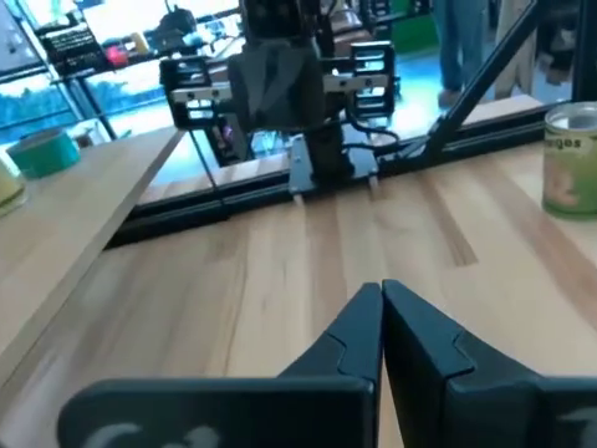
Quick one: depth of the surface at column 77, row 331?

Roughly 0.462 m.

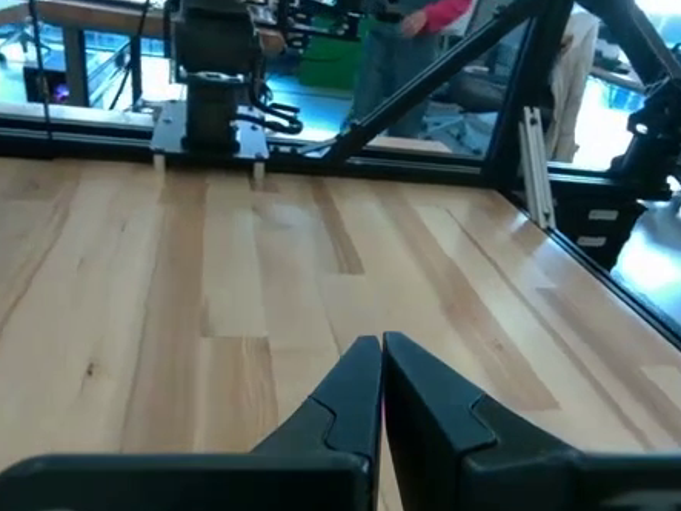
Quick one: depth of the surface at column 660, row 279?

Roughly 2.268 m.

